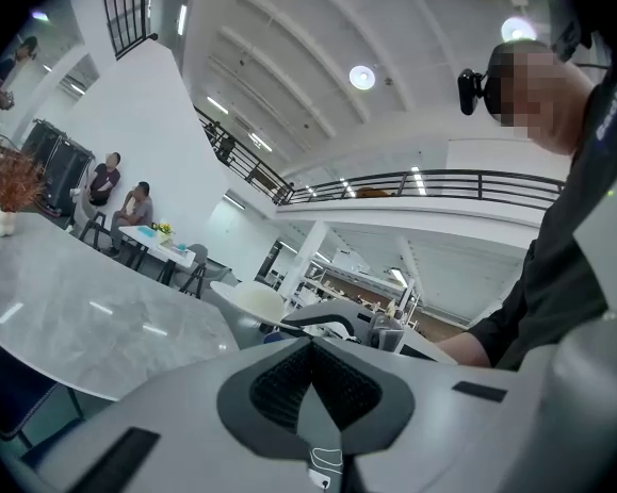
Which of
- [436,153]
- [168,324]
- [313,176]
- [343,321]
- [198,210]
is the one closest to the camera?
[343,321]

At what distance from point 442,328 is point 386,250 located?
3.945 m

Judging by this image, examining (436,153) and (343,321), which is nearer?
(343,321)

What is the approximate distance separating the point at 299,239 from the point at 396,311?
14.826 ft

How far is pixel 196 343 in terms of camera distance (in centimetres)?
44.1

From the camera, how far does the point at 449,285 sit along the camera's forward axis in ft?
10.419

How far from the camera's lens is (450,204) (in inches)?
63.34

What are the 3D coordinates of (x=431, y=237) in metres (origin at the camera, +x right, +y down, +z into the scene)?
(1.646, -0.135, 1.862)

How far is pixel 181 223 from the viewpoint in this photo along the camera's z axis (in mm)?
2503

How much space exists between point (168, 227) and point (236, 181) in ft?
11.137

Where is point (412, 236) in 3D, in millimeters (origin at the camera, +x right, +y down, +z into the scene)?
(1540, -158, 2137)

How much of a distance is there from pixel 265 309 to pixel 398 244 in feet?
9.955

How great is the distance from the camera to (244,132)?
5558 millimetres

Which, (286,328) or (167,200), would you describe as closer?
(286,328)

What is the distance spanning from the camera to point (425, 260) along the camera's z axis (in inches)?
117.27

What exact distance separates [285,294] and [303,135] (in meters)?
5.843

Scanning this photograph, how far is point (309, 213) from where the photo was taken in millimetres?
3970

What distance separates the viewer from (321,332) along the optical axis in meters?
2.248

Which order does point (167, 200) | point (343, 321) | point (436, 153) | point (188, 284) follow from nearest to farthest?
point (343, 321), point (188, 284), point (167, 200), point (436, 153)

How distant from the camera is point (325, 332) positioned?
2161 mm

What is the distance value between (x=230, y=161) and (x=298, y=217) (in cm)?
288.7

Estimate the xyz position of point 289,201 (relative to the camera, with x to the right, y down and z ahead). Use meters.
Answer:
(-0.668, -1.573, 5.520)
